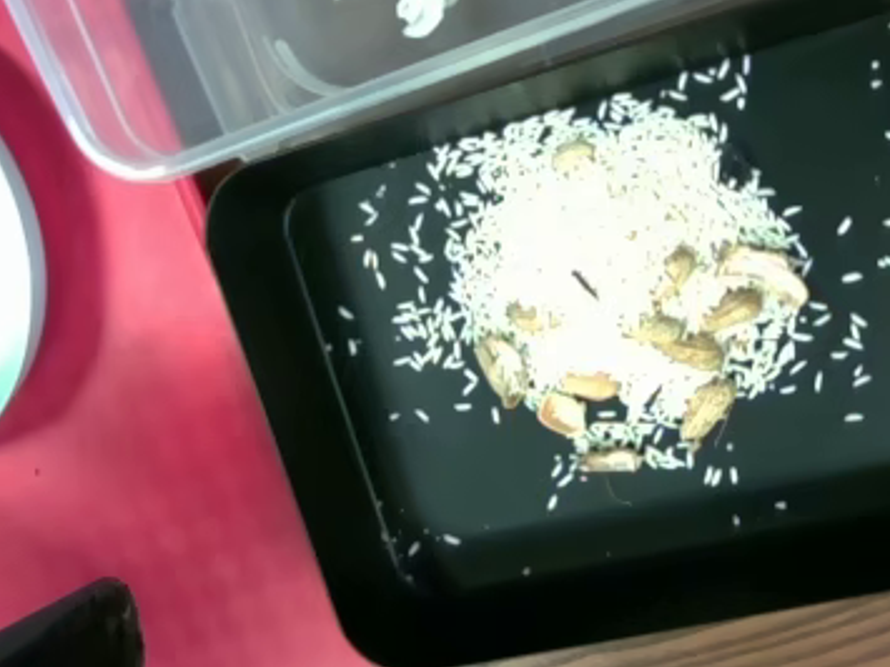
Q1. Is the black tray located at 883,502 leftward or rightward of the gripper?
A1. Right

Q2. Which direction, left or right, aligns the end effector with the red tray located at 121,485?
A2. Left

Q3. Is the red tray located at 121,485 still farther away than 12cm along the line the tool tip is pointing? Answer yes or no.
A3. Yes

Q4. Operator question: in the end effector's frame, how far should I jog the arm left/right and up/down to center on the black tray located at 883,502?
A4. 12.5cm to the right, 10.7cm down

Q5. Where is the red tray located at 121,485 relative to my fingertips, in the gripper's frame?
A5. 16.8cm to the left, 12.6cm down, 20.1cm forward

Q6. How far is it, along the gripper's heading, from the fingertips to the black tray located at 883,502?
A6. 16.6cm

